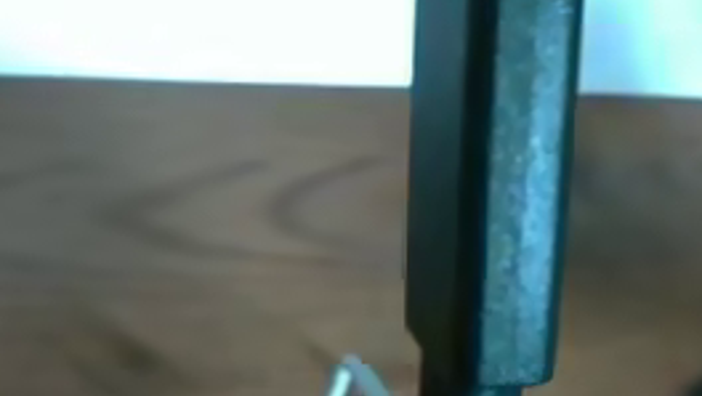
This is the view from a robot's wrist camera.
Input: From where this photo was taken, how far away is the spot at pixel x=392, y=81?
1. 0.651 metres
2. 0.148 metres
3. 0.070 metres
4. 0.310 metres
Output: 1.
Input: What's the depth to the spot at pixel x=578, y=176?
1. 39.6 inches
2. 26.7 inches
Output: 2.
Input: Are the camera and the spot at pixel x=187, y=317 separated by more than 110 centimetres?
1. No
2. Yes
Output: 1.
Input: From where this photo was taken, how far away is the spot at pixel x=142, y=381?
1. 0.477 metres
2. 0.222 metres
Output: 1.
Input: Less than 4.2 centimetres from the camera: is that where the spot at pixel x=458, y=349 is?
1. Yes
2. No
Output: 2.
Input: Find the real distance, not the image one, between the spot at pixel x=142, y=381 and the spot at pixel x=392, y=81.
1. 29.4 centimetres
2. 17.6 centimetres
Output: 1.
